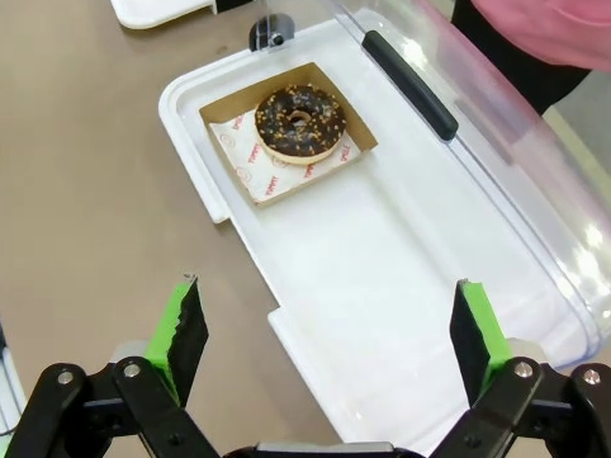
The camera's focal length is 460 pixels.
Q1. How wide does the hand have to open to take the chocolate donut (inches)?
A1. 3.7

